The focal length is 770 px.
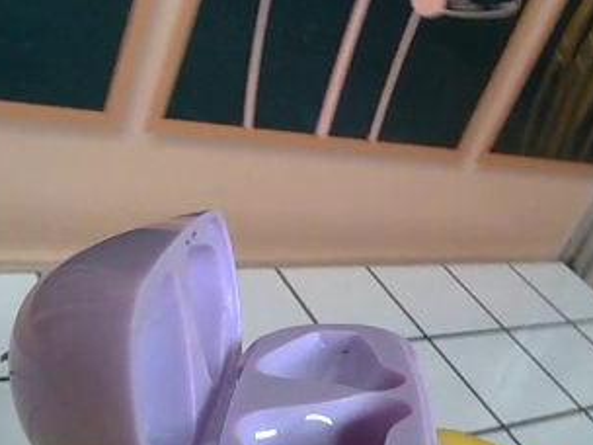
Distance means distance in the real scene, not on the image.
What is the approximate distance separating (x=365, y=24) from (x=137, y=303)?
0.562 m

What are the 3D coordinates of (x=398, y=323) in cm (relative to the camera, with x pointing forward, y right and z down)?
(65.6, 8.7, 8.5)

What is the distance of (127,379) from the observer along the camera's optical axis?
6.2 cm

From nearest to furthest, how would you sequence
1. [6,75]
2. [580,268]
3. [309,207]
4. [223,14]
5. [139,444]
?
1. [139,444]
2. [6,75]
3. [223,14]
4. [309,207]
5. [580,268]

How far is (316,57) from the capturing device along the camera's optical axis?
23.45 inches

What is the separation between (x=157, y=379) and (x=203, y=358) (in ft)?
0.047

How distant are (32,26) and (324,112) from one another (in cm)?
24.4

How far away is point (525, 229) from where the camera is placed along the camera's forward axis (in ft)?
2.862

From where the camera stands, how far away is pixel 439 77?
671mm

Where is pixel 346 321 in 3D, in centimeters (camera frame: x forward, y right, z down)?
(63.2, 4.1, 8.0)

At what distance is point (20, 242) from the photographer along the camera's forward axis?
56.5cm

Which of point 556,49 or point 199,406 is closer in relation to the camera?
point 199,406

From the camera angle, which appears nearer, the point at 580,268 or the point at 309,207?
the point at 309,207

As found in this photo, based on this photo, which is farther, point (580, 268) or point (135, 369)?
point (580, 268)

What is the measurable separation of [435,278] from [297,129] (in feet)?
0.730

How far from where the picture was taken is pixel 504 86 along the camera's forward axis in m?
0.718

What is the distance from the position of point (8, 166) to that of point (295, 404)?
0.496m

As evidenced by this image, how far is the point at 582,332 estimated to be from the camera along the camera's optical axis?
2.484 ft

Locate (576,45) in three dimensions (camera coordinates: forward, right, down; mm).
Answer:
(733, 272, -171)

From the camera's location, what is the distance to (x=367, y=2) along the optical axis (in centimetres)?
58.8

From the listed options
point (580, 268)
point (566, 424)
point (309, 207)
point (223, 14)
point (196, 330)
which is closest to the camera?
point (196, 330)

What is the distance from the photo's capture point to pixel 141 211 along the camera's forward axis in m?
0.601
